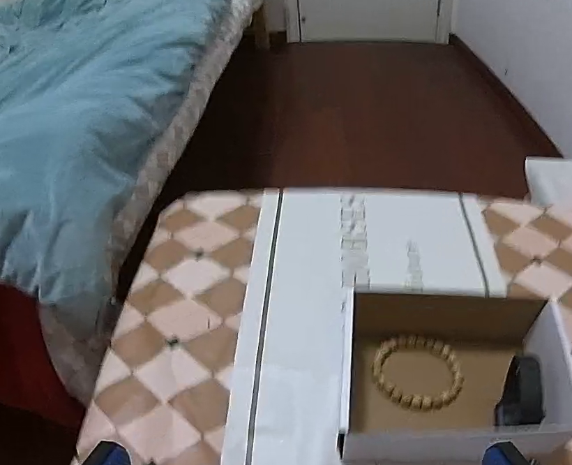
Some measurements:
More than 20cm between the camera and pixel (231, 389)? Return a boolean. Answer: True
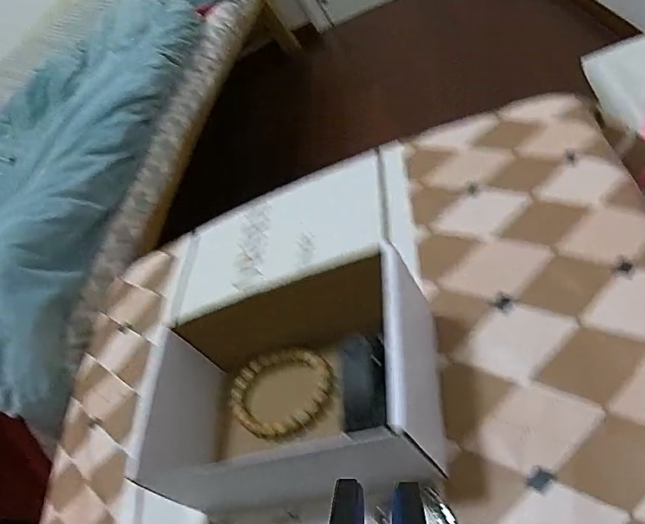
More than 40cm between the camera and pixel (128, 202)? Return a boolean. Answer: True
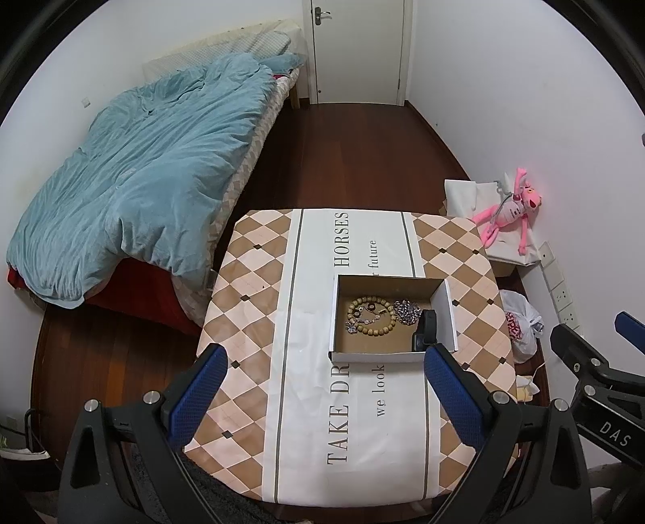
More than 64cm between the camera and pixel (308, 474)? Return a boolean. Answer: False
